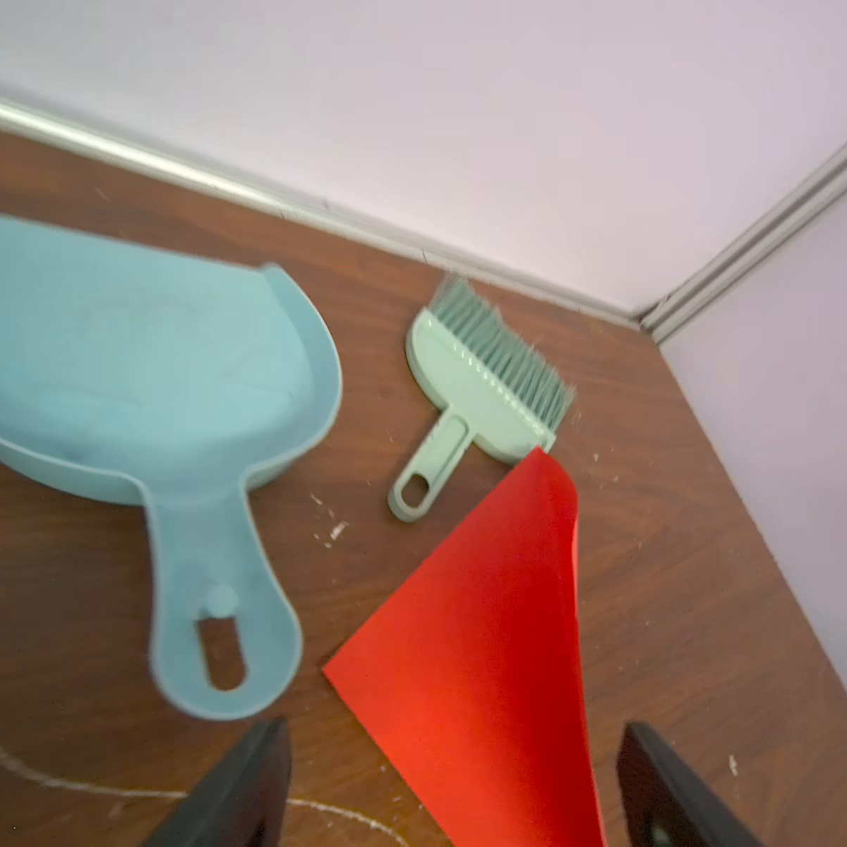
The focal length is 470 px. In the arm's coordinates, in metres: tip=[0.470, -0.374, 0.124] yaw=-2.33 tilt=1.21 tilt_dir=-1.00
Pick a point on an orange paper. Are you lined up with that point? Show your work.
Orange paper: at (457, 675)
Going straight down, the gripper lands at: (288, 785)
Offset right in the image: about 0.065 m
Offset up in the image: about 0.041 m
Image right, in the arm's axes = (cos(yaw), sin(yaw)) = (cos(-2.33), sin(-2.33)) = (-0.688, -0.725)
Image up, in the arm's axes = (-sin(yaw), cos(yaw)) = (0.725, -0.688)
Move = offset right * image right + offset up * image up = 0.065 * (-0.688, -0.725) + 0.041 * (0.725, -0.688) = (-0.015, -0.075) m
Target = tip + move = (0.470, -0.374) + (-0.015, -0.075) = (0.455, -0.449) m
Length of the move = sqrt((-0.015)^2 + (-0.075)^2) = 0.076 m
Lined up (within 0.02 m)? 0.076 >= 0.02, so no
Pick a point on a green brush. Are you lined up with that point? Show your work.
Green brush: at (499, 392)
Going straight down, the gripper lands at: (288, 785)
Offset right in the image: about 0.088 m
Offset up in the image: about 0.204 m
Image right, in the arm's axes = (cos(yaw), sin(yaw)) = (cos(-2.33), sin(-2.33)) = (-0.688, -0.725)
Image up, in the arm's axes = (-sin(yaw), cos(yaw)) = (0.725, -0.688)
Move = offset right * image right + offset up * image up = 0.088 * (-0.688, -0.725) + 0.204 * (0.725, -0.688) = (0.087, -0.204) m
Target = tip + move = (0.470, -0.374) + (0.087, -0.204) = (0.557, -0.578) m
Length of the move = sqrt(0.087^2 + (-0.204)^2) = 0.222 m
Lined up (within 0.02 m)? 0.222 >= 0.02, so no
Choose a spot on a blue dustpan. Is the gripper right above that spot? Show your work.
Blue dustpan: at (137, 372)
Going straight down, the gripper lands at: (288, 785)
Offset right in the image: about -0.093 m
Offset up in the image: about 0.127 m
Image right, in the arm's axes = (cos(yaw), sin(yaw)) = (cos(-2.33), sin(-2.33)) = (-0.688, -0.725)
Image up, in the arm's axes = (-sin(yaw), cos(yaw)) = (0.725, -0.688)
Move = offset right * image right + offset up * image up = -0.093 * (-0.688, -0.725) + 0.127 * (0.725, -0.688) = (0.156, -0.020) m
Target = tip + move = (0.470, -0.374) + (0.156, -0.020) = (0.626, -0.394) m
Length of the move = sqrt(0.156^2 + (-0.020)^2) = 0.157 m
Lined up (within 0.02 m)? 0.157 >= 0.02, so no
